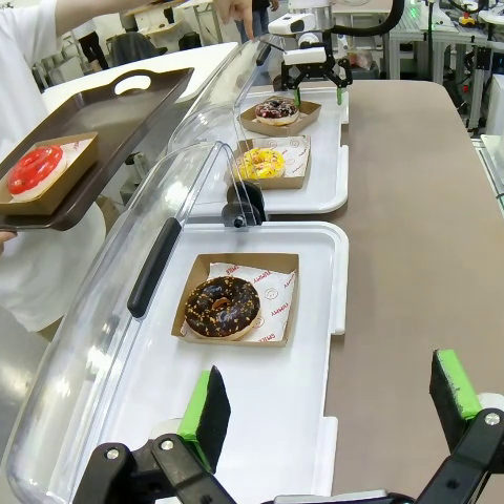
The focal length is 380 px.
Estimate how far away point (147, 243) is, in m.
0.32
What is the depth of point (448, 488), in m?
0.07
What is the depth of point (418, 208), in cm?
57.8
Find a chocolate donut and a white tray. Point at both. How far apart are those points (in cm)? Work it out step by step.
Chocolate donut: pixel (223, 307), depth ≈ 45.1 cm
White tray: pixel (278, 452), depth ≈ 35.2 cm
Offset in the image plane ≈ 15.5 cm
Depth offset = 45.1 - 35.2 = 9.9 cm
Total distance = sqrt(offset in the image plane^2 + depth offset^2) = sqrt(15.5^2 + 9.9^2) = 18.4 cm
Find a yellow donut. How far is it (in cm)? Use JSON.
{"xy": [263, 163], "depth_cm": 65.0}
